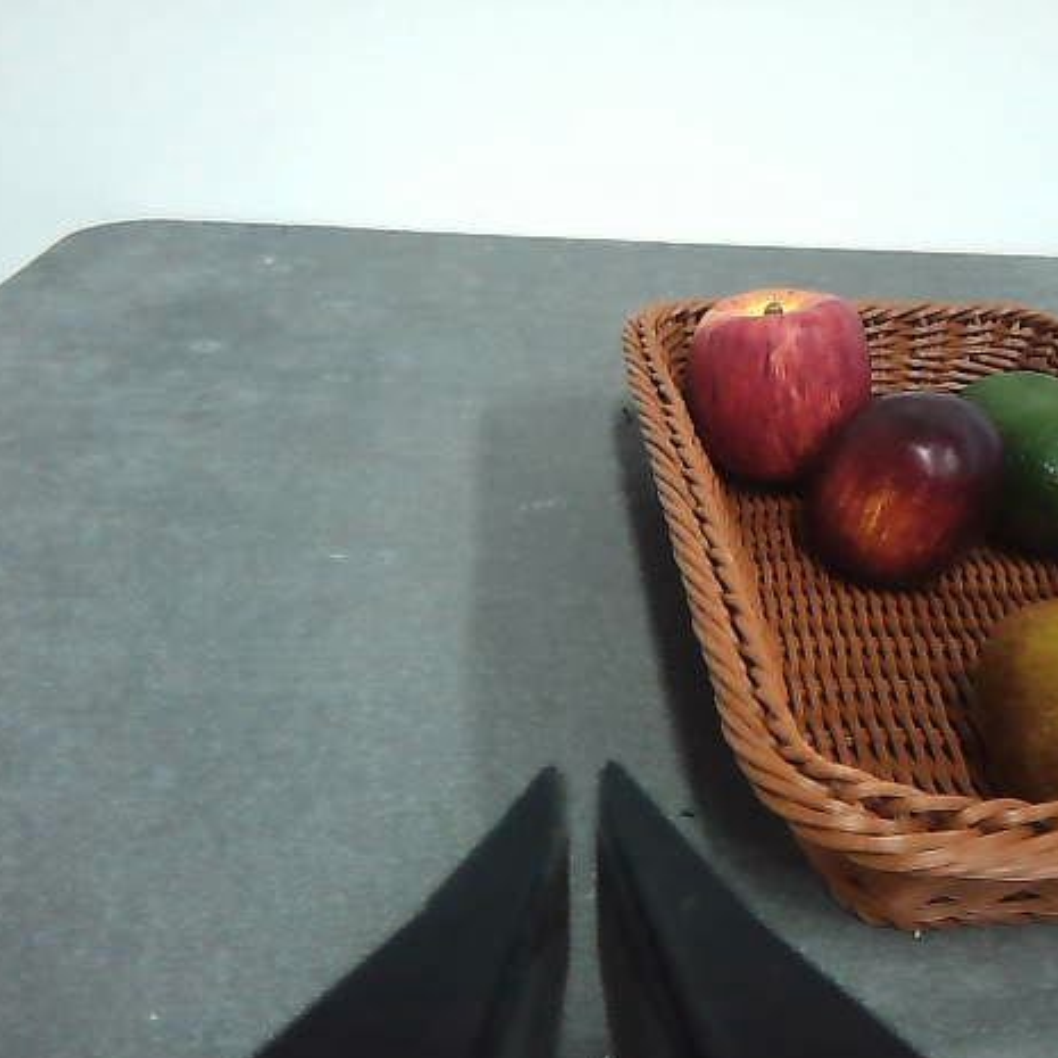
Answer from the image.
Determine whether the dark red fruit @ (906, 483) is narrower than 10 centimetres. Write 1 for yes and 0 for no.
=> 1
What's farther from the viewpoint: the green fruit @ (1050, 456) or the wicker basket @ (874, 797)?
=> The green fruit.
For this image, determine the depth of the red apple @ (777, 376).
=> Approx. 36.5 centimetres.
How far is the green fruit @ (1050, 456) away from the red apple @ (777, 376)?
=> Approx. 9.4 centimetres.
